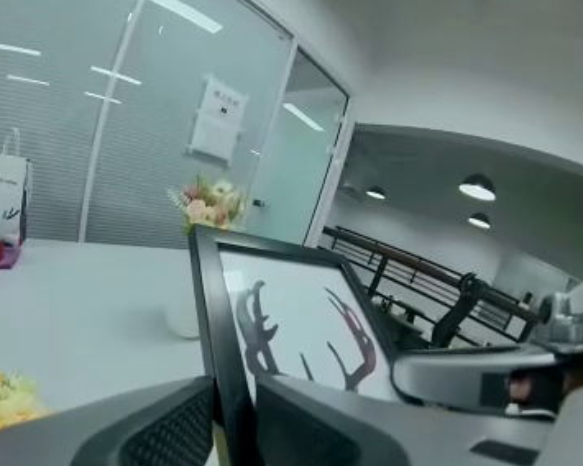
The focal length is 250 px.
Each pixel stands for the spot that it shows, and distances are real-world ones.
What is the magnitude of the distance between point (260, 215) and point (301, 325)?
9.210 ft

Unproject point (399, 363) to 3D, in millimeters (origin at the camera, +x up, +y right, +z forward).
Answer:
(-83, 74, 149)

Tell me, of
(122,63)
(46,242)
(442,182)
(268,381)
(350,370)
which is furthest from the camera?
(442,182)

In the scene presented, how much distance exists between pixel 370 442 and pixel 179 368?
1.399 ft

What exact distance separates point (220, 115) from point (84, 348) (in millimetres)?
1572

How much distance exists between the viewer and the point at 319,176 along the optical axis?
8.361ft

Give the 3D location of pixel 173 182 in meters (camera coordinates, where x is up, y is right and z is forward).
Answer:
(0.326, -0.723, 1.413)

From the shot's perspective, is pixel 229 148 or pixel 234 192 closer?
pixel 234 192

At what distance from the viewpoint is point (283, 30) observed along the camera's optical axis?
1.67 metres

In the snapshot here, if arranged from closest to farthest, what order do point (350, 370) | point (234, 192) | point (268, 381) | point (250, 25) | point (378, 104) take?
1. point (268, 381)
2. point (350, 370)
3. point (234, 192)
4. point (250, 25)
5. point (378, 104)

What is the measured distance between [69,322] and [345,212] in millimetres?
6079

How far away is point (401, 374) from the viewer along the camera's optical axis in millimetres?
143

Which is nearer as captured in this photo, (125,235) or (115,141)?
(115,141)

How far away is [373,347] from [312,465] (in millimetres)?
108

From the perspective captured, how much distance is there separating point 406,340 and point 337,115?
2.15 metres

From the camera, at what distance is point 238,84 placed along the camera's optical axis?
154.9 cm

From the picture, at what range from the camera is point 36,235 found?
87.8 centimetres

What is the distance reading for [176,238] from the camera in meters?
1.53

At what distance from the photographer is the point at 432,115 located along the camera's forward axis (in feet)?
7.16

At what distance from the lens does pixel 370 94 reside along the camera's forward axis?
101.82 inches

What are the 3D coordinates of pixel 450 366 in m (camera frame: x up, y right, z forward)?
(-0.072, 0.093, 0.123)

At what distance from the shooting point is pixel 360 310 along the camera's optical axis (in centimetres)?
17.7

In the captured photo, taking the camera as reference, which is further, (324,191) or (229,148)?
(324,191)
